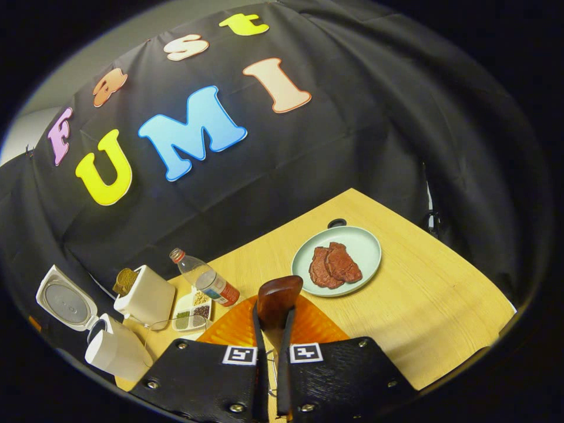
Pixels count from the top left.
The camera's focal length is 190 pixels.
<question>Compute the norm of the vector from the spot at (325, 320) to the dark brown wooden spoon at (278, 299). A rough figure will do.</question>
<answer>Approx. 0.03 meters</answer>
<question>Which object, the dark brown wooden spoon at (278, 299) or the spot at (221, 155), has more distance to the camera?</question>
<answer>The spot at (221, 155)</answer>
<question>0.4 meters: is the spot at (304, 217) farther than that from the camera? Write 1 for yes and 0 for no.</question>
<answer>1</answer>
